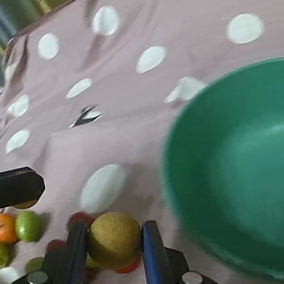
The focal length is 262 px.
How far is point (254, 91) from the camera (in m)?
0.228
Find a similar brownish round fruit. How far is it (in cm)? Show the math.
Location: (114, 241)
Endpoints: (113, 271), (114, 211)
Apparent size = √((114 − 113)² + (271 − 211)²) = 60 px
Actual size ≈ 2.7 cm
Depth = focal length × actual size / apparent size = 262 × 2.7 / 60 = 11.8 cm
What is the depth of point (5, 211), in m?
0.374
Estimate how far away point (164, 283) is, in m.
0.078
